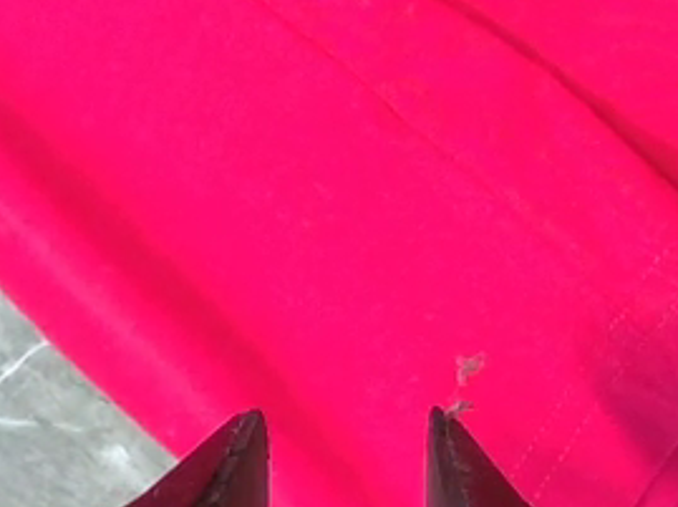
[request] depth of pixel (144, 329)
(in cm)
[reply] 22.7 cm
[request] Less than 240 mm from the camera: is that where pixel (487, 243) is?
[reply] Yes
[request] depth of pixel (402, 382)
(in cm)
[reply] 20.8 cm
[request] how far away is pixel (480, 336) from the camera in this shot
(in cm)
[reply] 19.8 cm
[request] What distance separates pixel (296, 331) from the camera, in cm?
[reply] 21.6 cm
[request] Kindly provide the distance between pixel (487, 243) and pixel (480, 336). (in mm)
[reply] 19 mm
